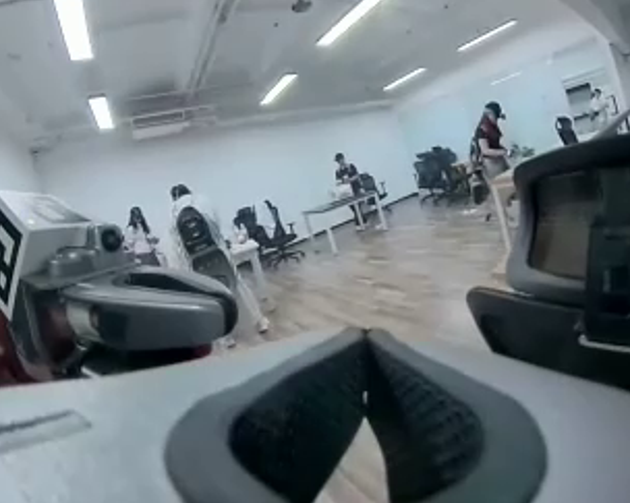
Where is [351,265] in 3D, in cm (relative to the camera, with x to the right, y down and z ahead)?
(49.0, 20.6, 432.9)

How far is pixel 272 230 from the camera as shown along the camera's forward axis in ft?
18.831

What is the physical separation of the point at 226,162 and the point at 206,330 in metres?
5.722

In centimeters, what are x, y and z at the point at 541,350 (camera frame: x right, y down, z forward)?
(30.4, 15.5, 37.2)

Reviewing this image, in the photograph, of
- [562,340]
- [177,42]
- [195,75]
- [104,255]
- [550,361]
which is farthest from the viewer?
[195,75]

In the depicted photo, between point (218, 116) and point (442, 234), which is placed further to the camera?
point (218, 116)

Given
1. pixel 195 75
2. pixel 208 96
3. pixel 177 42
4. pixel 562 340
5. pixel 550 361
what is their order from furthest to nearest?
pixel 208 96
pixel 195 75
pixel 177 42
pixel 550 361
pixel 562 340

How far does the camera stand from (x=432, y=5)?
3898 mm

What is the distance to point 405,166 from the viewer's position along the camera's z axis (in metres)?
6.130

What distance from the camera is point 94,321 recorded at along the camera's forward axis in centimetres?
17.5

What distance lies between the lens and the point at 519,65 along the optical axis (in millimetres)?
4237

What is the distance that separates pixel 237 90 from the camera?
5.343 metres

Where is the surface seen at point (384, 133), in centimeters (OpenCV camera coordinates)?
(140.9, -241.6, 600.4)

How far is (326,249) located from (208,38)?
385.9cm

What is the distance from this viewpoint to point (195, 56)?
12.611 feet

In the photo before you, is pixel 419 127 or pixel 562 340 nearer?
pixel 562 340

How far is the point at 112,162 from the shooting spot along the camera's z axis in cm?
493.6

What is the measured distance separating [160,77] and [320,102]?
9.358ft

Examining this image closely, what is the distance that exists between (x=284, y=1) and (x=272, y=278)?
399.3cm

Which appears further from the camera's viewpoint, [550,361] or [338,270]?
[338,270]

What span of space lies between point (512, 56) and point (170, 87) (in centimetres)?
624.2

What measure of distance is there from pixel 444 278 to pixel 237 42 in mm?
4405

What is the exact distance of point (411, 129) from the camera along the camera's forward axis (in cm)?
548.9
